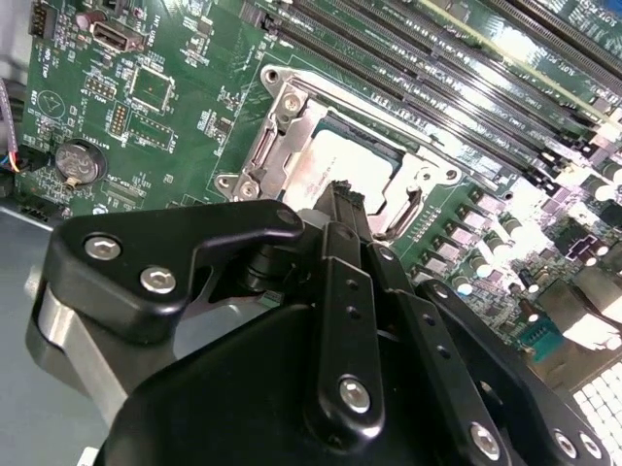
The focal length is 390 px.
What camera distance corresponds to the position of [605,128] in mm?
150

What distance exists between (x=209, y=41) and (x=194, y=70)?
0.045ft

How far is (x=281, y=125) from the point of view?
0.17 metres

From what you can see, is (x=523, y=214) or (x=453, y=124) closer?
(x=453, y=124)

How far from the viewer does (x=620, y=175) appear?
6.73 inches

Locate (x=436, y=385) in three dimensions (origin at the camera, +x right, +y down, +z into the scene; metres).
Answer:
(0.025, 0.031, 0.075)

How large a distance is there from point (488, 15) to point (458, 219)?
0.09 meters

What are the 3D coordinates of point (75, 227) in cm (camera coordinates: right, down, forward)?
(-4.5, 0.0, 7.4)

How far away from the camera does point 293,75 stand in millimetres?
161

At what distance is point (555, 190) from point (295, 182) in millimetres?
114

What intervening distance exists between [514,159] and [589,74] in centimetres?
4.3

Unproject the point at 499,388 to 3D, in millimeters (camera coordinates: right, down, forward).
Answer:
(48, 41, 97)

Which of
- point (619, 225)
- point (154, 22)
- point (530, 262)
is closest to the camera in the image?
point (154, 22)

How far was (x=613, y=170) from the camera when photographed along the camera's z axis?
172 millimetres

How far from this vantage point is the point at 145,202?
197 mm

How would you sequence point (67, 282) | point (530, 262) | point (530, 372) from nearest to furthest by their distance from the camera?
point (67, 282)
point (530, 372)
point (530, 262)

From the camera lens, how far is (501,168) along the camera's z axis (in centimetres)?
18.0

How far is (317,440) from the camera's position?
0.06 m

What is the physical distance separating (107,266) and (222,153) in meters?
0.12

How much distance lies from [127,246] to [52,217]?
0.523 feet

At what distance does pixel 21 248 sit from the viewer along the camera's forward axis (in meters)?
0.18

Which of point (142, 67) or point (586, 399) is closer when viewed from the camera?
point (142, 67)

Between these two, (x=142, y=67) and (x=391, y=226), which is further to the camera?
(x=391, y=226)
